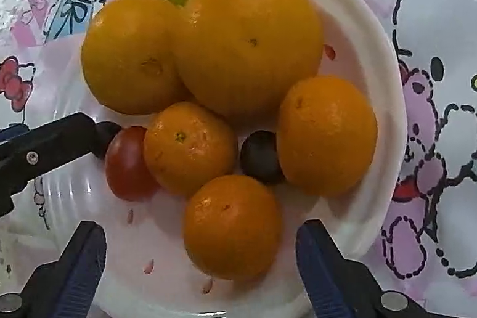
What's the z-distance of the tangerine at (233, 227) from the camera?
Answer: About 13.6 centimetres from the camera.
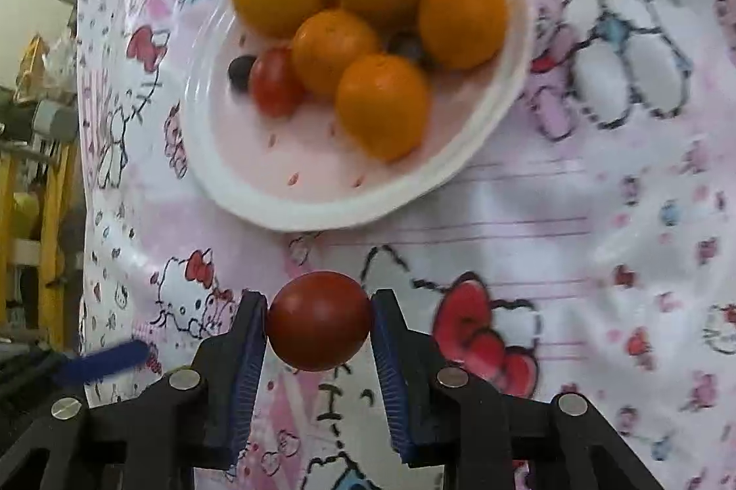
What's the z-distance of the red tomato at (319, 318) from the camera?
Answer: About 11.4 centimetres from the camera.
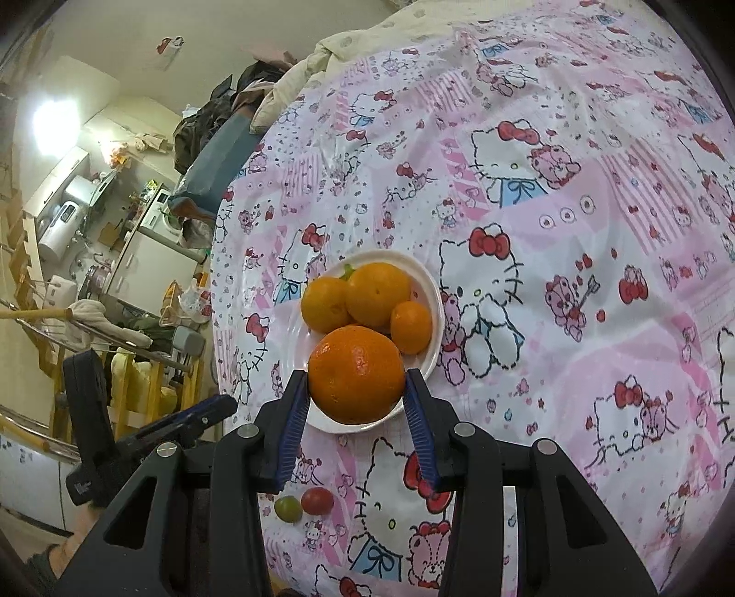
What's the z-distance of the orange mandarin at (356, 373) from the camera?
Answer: About 10.7 centimetres from the camera.
